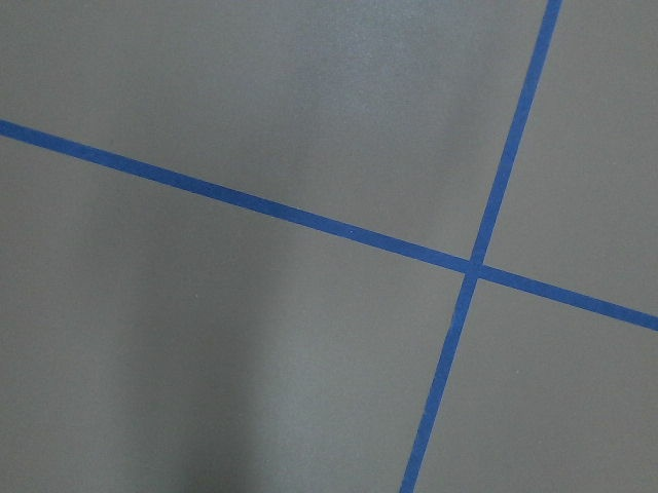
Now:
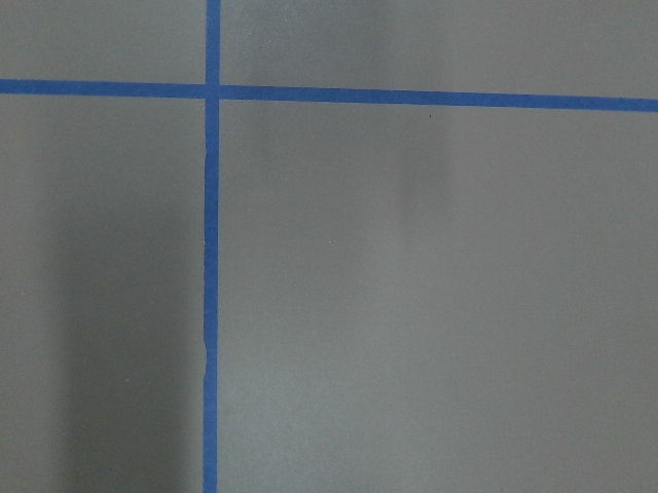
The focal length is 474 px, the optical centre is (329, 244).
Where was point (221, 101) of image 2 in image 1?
[480, 280]
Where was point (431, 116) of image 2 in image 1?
out of view
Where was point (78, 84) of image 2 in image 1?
[352, 229]
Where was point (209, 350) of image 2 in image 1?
out of view
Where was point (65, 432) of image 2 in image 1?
out of view
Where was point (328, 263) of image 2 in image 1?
[532, 460]
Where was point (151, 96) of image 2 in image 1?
[417, 258]
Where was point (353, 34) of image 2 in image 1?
[620, 248]
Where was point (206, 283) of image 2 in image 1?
[413, 450]
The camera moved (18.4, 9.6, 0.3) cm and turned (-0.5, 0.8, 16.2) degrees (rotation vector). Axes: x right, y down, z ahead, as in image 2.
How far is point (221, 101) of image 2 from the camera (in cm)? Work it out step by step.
In image 1: (480, 280)
Lens distortion: small
Without the rotation = (480, 280) rotated by (0.5, -0.8, -16.2) degrees = (476, 233)
Shift in x = 476 − 221 = 255 px
Pixels from centre = 476 − 329 = 147 px
Depth = (focal length × move right − pixels from centre × move ahead) ÷ shift = (474 × 18.4 − 147 × 0.3) ÷ 255 = (8721.6 − 44.1) ÷ 255 = 8677.5 ÷ 255 = 34.0 cm
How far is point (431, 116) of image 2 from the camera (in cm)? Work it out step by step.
In image 1: out of view, so can't triangulate
Estimated depth ≈ 35.6 cm
